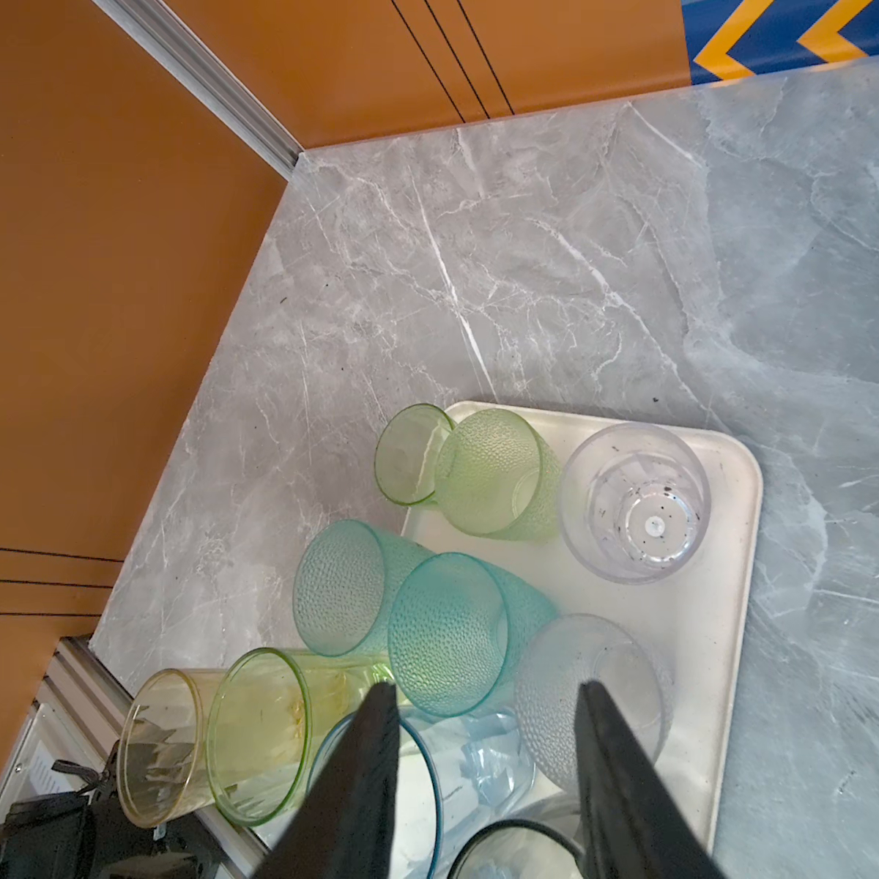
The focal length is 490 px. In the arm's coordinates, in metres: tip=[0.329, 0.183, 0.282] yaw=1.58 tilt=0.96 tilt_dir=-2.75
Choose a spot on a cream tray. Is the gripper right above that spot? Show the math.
Cream tray: at (713, 609)
Spot straight below the gripper: (656, 667)
Offset right in the picture: about 0.020 m
Offset up in the picture: about 0.029 m
Picture right, in the arm's axes = (cos(yaw), sin(yaw)) = (cos(1.58), sin(1.58)) = (-0.009, 1.000)
Picture up, in the arm's axes = (-sin(yaw), cos(yaw)) = (-1.000, -0.009)
Move = offset right * picture right + offset up * picture up = 0.020 * (-0.009, 1.000) + 0.029 * (-1.000, -0.009) = (-0.029, 0.020) m
Target = tip + move = (0.329, 0.183) + (-0.029, 0.020) = (0.300, 0.203) m
Distance to move = sqrt((-0.029)^2 + 0.020^2) = 0.035 m
Lined up (within 0.02 m)? 0.035 >= 0.02, so no
